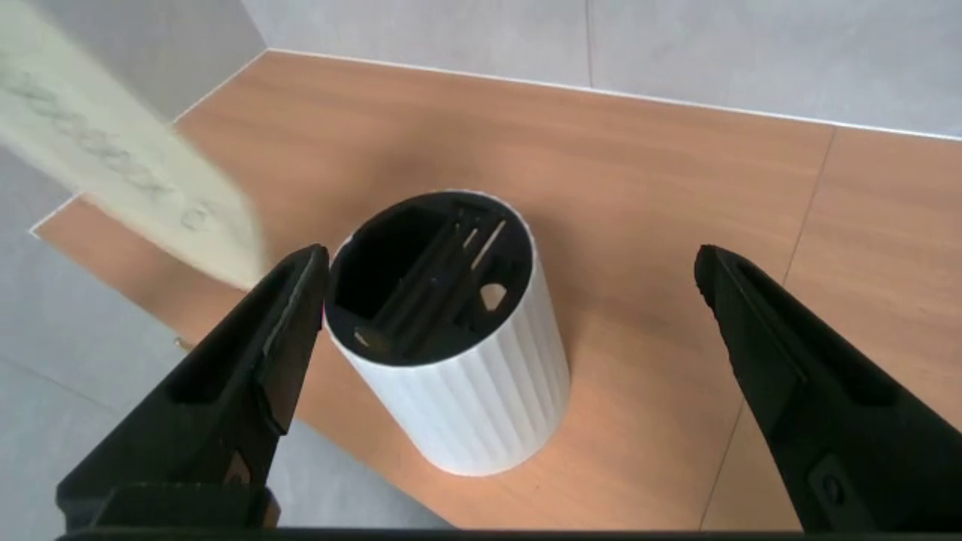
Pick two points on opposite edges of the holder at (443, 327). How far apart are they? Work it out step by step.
True size ≈ 24.1 cm
Opposite edges: (407, 200), (486, 476)
Size in the image = √((486 - 407)² + (476 - 200)²) = 287 px
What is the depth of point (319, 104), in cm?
96.2
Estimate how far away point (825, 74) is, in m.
0.56
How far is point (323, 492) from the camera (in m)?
1.33
